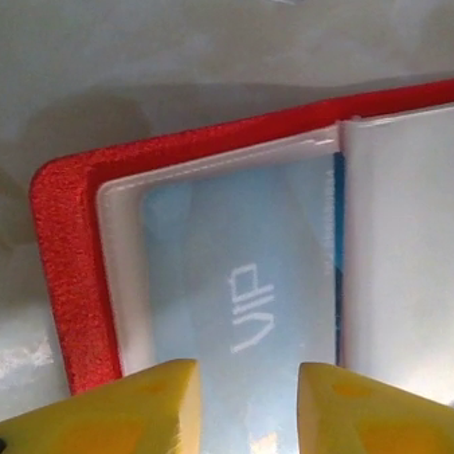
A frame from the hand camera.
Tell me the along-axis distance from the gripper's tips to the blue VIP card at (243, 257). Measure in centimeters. 3.0 centimeters
